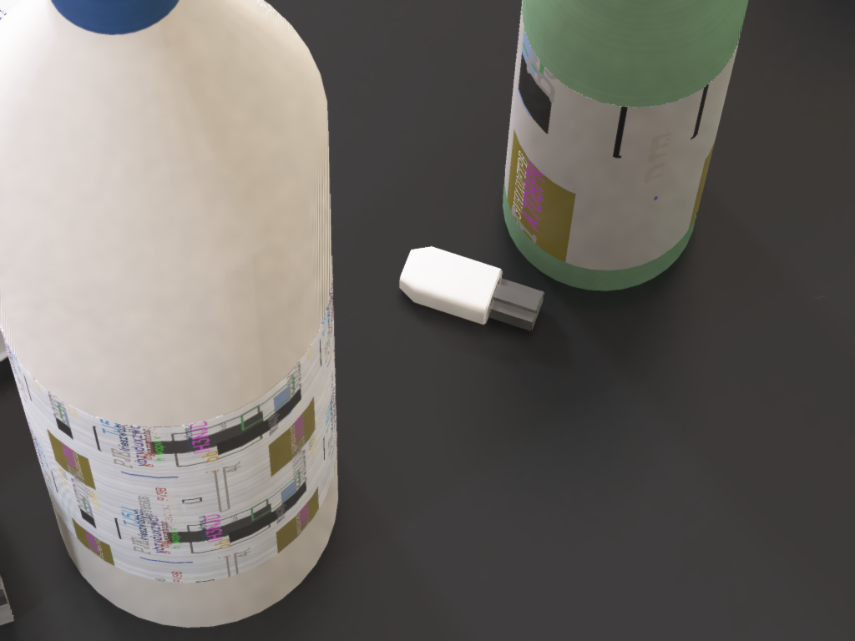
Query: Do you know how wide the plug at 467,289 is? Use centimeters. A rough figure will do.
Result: 2 centimetres.
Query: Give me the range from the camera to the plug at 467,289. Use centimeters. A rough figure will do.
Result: 84 centimetres.
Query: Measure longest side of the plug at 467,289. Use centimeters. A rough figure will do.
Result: 5 centimetres.
